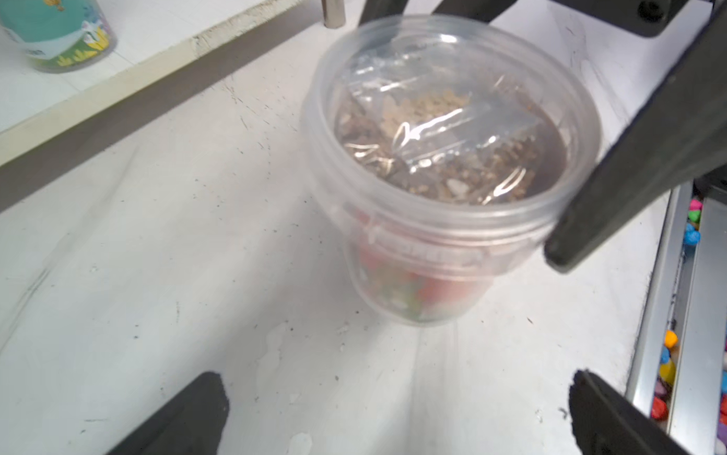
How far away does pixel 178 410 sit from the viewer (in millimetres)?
87

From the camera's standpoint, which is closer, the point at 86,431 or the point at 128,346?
the point at 86,431

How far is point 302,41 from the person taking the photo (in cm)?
37.3

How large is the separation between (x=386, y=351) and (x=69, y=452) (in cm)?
15.6

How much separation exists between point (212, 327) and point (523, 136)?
0.659ft

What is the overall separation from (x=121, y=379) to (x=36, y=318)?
0.231 ft

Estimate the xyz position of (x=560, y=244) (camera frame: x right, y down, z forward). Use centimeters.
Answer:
(3.8, 0.3, 6.5)

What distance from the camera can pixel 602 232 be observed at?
0.06 m

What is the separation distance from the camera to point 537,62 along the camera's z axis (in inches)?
3.27

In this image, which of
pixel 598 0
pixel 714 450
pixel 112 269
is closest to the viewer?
pixel 598 0

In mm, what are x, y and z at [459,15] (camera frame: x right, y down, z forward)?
(35, -71, 117)

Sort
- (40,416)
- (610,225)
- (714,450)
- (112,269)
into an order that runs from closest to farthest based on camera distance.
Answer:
(610,225) < (714,450) < (40,416) < (112,269)

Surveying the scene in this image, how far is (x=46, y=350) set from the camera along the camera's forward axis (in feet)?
0.73

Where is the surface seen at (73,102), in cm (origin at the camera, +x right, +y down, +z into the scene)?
(-18.0, -7.5, 23.7)

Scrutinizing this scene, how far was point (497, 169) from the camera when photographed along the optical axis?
7.4cm

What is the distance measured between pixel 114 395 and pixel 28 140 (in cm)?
15.1

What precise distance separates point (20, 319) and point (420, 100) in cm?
26.8

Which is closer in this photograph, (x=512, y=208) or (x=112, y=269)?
(x=512, y=208)

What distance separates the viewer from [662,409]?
18.0 centimetres

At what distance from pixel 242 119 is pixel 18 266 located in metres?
0.17

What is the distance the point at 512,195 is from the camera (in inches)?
2.78

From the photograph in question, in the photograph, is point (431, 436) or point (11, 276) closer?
point (431, 436)

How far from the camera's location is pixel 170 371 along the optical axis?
20.9 cm
